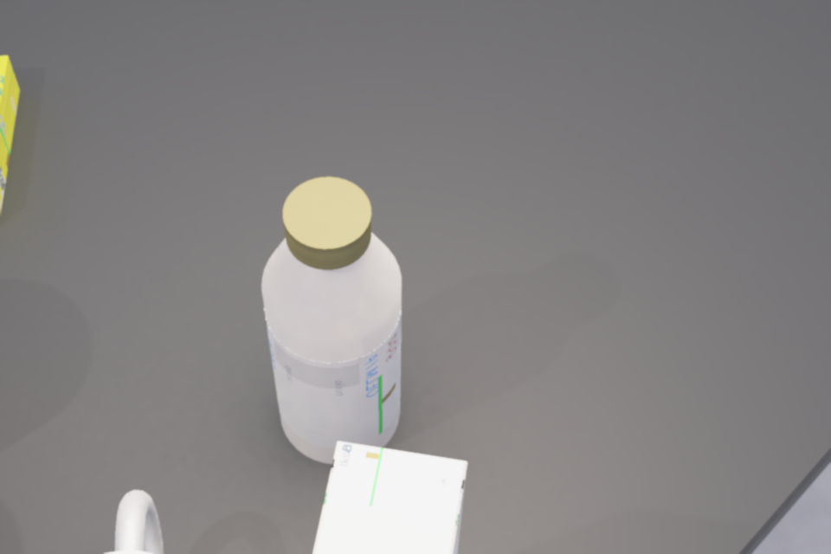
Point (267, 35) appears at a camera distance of 70.3 centimetres.
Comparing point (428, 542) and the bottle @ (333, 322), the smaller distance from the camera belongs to point (428, 542).
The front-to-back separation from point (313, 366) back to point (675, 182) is 15.2 centimetres.
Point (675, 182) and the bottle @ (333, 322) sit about 23.9 centimetres from each other.
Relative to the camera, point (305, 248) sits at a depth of 46.0 centimetres.
